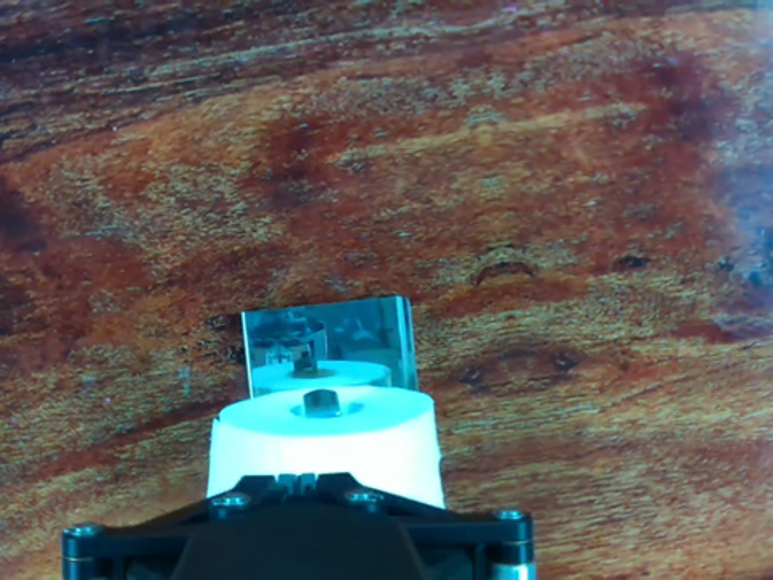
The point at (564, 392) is 0 in above the table.
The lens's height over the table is 17 in.
